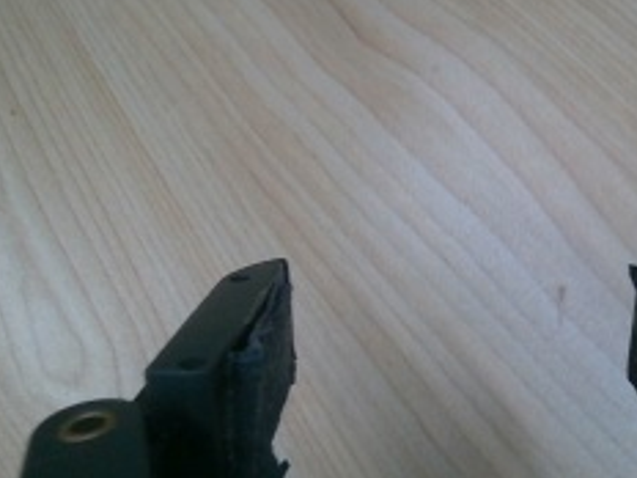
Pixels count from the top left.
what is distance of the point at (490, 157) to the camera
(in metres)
0.167 metres or so.
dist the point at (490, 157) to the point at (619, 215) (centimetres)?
4.0 centimetres
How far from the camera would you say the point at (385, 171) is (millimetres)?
Around 168 millimetres.
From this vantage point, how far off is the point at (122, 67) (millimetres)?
Somewhere near 188 millimetres.
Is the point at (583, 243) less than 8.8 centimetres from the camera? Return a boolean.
false
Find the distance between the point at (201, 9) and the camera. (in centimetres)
Close to 19.5 centimetres.
